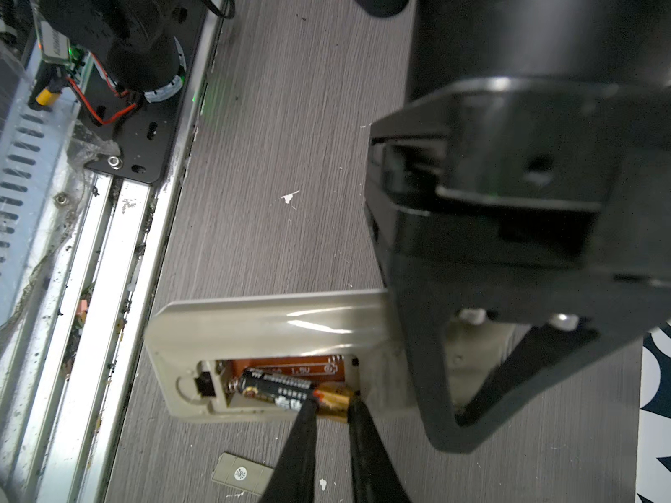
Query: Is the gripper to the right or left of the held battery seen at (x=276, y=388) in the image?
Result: right
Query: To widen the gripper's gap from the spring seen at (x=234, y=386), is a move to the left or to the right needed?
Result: right
